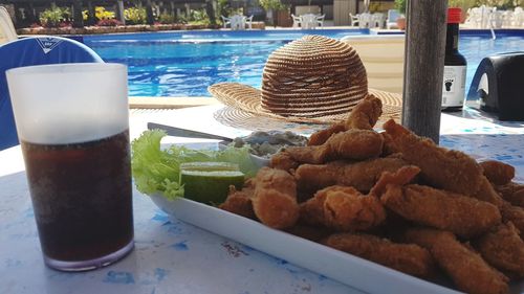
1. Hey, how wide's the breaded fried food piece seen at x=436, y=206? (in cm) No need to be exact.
3 centimetres wide.
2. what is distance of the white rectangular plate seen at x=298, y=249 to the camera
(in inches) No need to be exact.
20 inches or so.
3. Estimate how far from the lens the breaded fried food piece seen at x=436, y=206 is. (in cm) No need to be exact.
I'd estimate 50 centimetres.
